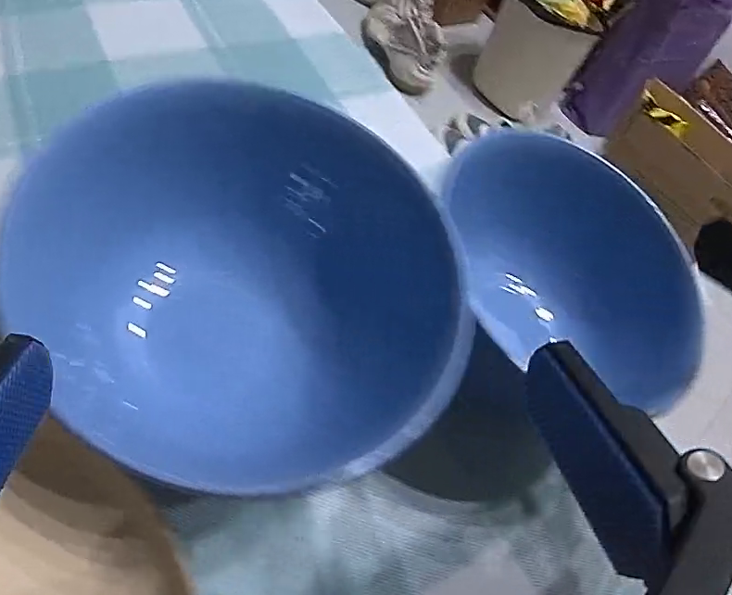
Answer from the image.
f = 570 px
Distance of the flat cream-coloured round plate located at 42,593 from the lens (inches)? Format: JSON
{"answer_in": 8.0}
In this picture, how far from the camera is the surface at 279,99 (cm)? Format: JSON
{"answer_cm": 27.9}
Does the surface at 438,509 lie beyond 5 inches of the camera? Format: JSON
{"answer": true}
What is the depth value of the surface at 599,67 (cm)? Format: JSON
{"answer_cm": 149.7}
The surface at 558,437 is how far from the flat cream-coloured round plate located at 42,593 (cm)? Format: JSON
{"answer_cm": 22.9}
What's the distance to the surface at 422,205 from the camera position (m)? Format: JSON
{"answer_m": 0.277}
